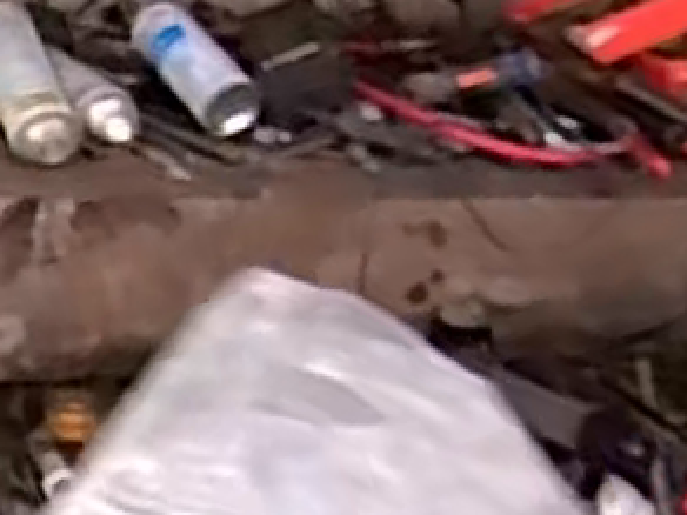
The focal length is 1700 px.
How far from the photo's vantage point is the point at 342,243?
7.050ft

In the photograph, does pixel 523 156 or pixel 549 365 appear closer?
pixel 523 156

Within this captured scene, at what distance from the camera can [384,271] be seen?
7.384 ft

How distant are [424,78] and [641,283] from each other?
528 millimetres

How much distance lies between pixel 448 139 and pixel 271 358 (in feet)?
3.30

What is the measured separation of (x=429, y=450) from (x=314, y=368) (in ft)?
0.19

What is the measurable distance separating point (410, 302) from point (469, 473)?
165.5 cm

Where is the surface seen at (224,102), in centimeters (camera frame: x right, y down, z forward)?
(-11.1, -14.5, 158.6)

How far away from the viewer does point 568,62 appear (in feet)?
5.58

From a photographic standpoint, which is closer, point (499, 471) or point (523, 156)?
point (499, 471)

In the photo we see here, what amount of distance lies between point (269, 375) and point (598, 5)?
4.382 ft

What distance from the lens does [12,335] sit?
209.0 centimetres

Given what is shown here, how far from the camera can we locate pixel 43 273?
6.772 feet

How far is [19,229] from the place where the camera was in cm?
201.8

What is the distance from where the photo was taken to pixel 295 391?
644 mm

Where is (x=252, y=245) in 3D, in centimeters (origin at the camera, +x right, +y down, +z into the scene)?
(-11.4, -1.5, 213.8)

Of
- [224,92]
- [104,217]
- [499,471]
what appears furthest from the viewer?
[104,217]

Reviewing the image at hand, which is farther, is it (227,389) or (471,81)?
(471,81)

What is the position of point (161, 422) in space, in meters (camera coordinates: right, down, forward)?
(-0.069, 0.063, 0.645)

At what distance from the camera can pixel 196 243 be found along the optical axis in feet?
7.01

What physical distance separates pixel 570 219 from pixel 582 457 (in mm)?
326

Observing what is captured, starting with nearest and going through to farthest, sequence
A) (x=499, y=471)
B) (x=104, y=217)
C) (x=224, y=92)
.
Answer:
(x=499, y=471) < (x=224, y=92) < (x=104, y=217)

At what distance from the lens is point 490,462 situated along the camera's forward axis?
610mm
